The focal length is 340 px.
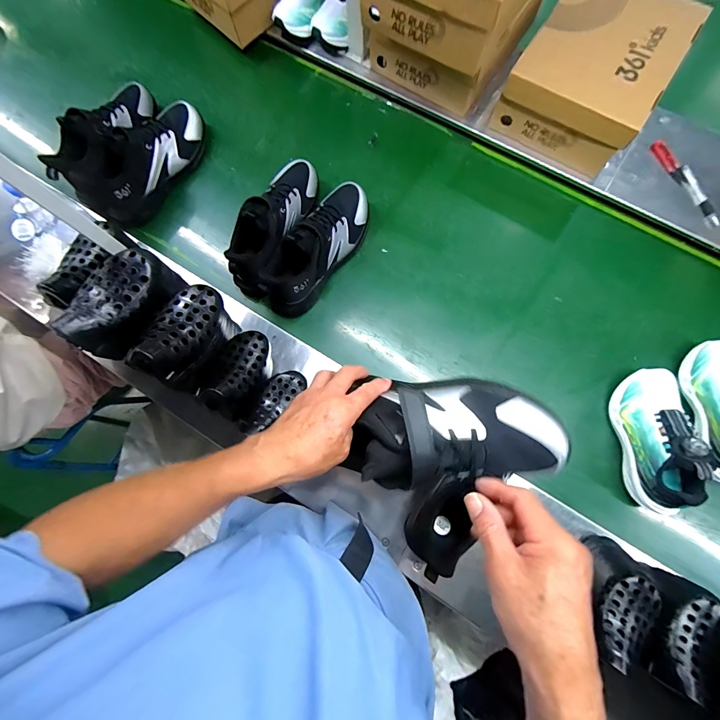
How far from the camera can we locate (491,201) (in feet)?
2.334

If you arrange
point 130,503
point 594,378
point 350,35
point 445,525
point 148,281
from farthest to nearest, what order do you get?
1. point 350,35
2. point 594,378
3. point 445,525
4. point 148,281
5. point 130,503

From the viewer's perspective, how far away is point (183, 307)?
451mm

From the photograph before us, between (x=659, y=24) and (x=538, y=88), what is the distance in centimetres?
23.7

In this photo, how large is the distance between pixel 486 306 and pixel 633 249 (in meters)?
0.309

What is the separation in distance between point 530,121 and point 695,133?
1.122ft

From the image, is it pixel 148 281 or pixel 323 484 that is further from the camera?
pixel 323 484

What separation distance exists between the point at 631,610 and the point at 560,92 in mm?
791

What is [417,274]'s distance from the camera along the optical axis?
679 millimetres

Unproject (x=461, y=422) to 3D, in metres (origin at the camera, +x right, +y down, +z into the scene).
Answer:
(0.109, 0.067, 0.369)

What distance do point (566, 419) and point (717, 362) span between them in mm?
246

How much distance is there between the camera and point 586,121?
60.4 centimetres

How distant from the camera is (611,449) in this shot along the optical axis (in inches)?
24.11

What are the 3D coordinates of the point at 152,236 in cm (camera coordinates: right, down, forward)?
(-42.9, -25.6, 70.4)

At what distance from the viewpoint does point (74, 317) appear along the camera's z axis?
1.327 feet

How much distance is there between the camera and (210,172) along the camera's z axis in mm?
743

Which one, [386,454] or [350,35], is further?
[350,35]

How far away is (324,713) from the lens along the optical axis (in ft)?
0.680

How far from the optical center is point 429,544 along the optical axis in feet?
1.557

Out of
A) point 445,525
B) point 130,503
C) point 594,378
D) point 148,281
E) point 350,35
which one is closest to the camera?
point 130,503

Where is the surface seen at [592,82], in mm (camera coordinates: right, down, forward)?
(397, -475, 586)

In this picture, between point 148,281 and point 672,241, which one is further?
point 672,241

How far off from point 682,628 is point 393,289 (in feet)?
2.042
